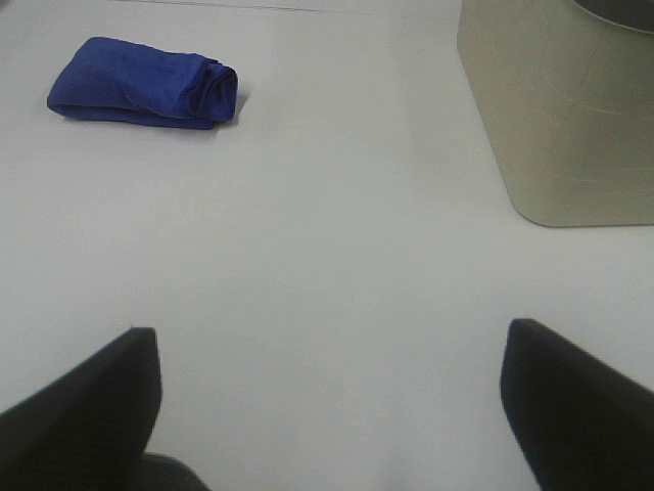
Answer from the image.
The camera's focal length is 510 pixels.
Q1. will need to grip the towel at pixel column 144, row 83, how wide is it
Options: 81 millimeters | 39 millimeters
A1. 81 millimeters

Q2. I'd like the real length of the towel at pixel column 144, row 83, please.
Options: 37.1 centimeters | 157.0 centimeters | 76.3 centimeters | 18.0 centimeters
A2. 18.0 centimeters

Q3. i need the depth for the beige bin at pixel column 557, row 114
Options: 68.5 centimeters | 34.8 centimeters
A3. 34.8 centimeters

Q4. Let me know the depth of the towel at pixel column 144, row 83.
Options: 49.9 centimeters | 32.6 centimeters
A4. 49.9 centimeters

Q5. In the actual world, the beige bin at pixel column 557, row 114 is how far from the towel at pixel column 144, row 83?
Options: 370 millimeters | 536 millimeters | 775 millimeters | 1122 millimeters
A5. 370 millimeters

